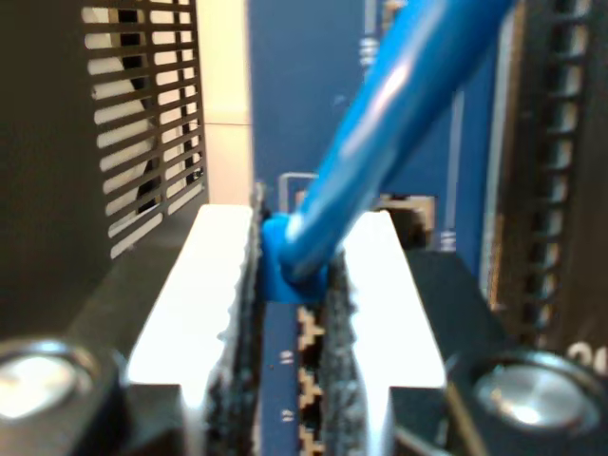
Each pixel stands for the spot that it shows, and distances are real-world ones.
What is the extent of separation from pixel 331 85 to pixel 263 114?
14mm

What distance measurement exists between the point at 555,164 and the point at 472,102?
1.8cm

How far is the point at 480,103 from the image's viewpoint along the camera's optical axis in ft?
0.336

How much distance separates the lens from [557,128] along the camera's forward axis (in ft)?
0.302

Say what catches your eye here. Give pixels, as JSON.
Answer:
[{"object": "bright-blue cable", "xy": [408, 95]}]

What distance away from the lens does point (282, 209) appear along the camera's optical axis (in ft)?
0.379

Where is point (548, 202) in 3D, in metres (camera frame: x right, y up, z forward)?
(0.039, 0.004, 0.096)

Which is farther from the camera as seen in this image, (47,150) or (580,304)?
(47,150)

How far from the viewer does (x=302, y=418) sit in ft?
0.427

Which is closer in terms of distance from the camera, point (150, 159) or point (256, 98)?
point (256, 98)

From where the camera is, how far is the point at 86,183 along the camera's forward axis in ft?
1.125

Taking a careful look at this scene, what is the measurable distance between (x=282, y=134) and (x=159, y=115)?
34.3cm

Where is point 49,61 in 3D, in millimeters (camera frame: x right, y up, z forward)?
(-136, 86, 304)

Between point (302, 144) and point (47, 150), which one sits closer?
point (302, 144)

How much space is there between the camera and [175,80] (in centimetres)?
45.9

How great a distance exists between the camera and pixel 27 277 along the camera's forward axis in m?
0.300

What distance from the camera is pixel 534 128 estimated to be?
9.3 centimetres

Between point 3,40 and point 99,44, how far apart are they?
0.264 ft
